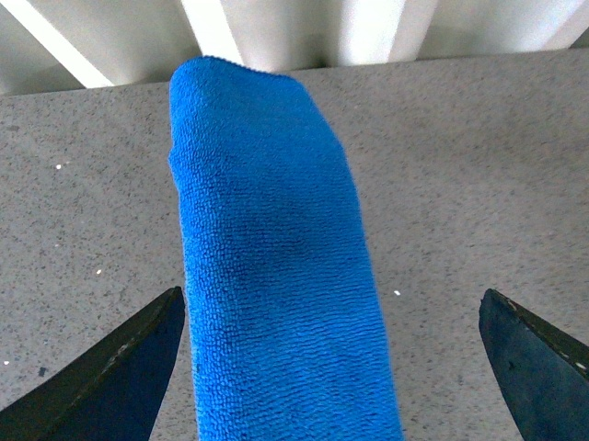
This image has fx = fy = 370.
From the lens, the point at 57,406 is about 0.060 m away.
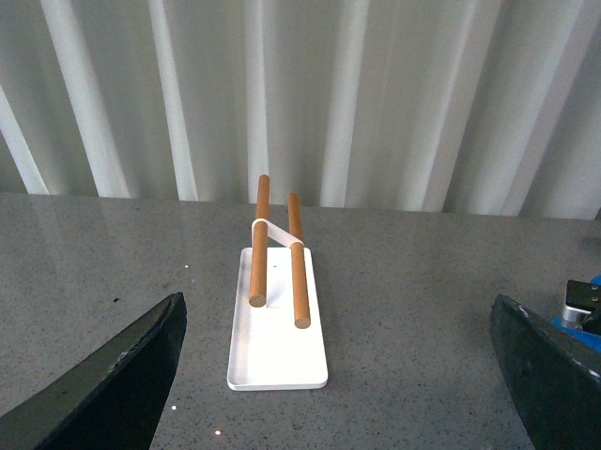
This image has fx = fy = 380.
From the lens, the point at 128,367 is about 0.072 m away.
